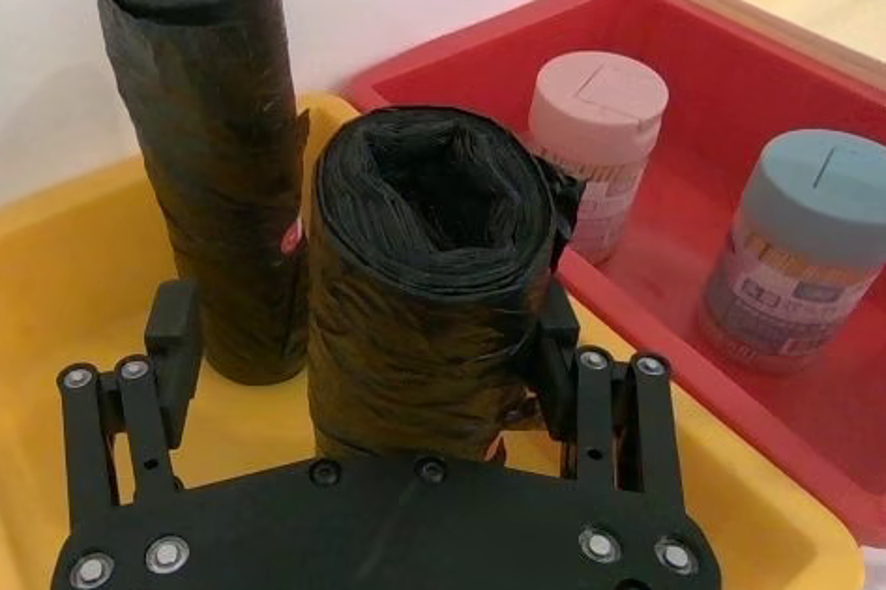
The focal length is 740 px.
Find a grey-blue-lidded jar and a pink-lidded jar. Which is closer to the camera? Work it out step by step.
Grey-blue-lidded jar: at (817, 246), depth ≈ 24.2 cm
Pink-lidded jar: at (596, 132), depth ≈ 28.0 cm
Comparison: 24.2 < 28.0
Answer: grey-blue-lidded jar
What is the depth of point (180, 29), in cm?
17.7
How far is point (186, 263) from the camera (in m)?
0.247
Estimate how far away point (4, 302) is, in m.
0.265
